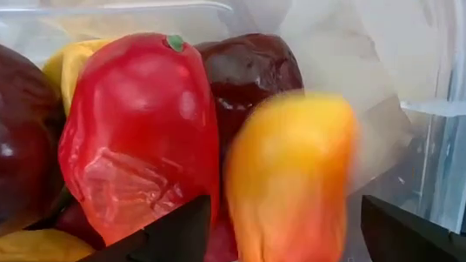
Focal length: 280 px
In the eye-in-hand camera, the up/down gap between the gripper's aim and the orange-yellow mango-like fruit at (x=287, y=164) is 15 mm up.
To line the gripper up with the yellow fruit at (x=36, y=242), it should move 119 mm left and 30 mm down.
In the photo, the red pepper at (x=138, y=151) is found to the left of the gripper.
Along the gripper's pointing direction, the yellow fruit at (x=36, y=242) lies ahead of the fingertips by 16 mm.
The orange-yellow mango-like fruit at (x=287, y=164) lies ahead of the gripper tips, along the gripper axis, by 6 mm.
